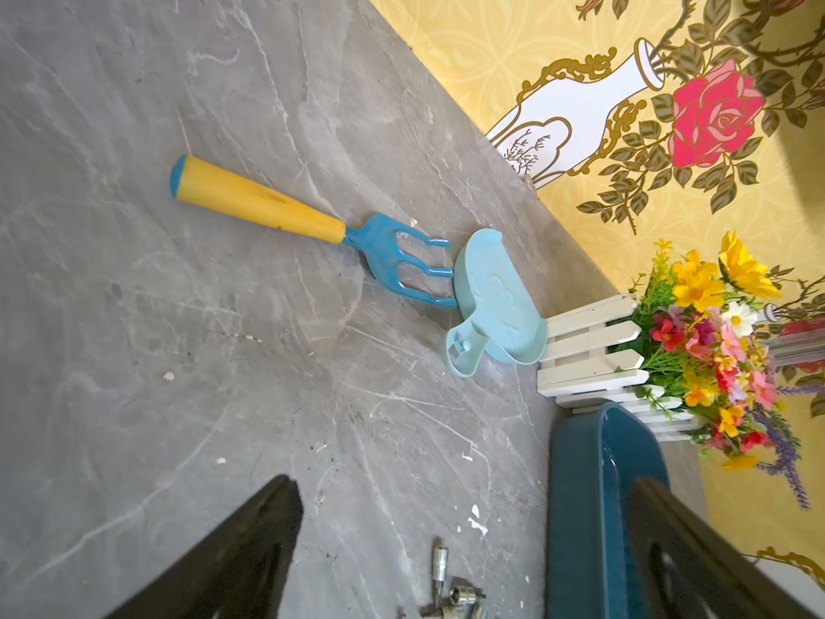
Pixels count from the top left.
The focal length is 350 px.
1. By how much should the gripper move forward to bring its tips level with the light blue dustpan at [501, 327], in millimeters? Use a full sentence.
Depth-wise, along the approach, the light blue dustpan at [501, 327] lies in front of the fingers by 270 mm.
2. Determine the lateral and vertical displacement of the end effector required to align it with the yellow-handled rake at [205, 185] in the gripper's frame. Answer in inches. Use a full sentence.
To center the yellow-handled rake at [205, 185] on the tool axis, the gripper moves 5.8 in left and 2.1 in up.
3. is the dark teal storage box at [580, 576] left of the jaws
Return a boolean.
False
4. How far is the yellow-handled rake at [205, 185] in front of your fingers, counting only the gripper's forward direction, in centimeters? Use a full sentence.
The forward distance from the fingertips along the approach axis to the yellow-handled rake at [205, 185] is 14.5 cm.
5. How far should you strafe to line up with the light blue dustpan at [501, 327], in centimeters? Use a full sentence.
Relative to the jaws, the side-to-side position of the light blue dustpan at [501, 327] is 5.0 cm right.
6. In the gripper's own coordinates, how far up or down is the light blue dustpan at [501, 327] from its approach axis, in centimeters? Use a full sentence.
For the arm to point straight at the light blue dustpan at [501, 327], its up/down shift in the tool frame is 11.2 cm down.
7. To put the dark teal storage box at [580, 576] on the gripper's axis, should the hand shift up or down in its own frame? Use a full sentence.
In the end effector's frame, pointing straight at the dark teal storage box at [580, 576] requires the gripper to move down.
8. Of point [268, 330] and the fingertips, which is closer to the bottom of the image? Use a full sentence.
The fingertips are closer to the bottom edge than point [268, 330].
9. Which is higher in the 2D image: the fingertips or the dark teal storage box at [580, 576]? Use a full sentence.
In the 2D image, the fingertips appear higher than the dark teal storage box at [580, 576].
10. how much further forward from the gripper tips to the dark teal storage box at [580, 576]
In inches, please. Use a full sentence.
Moving straight along its axis, the tool tip reaches the level of the dark teal storage box at [580, 576] after 3.9 in.
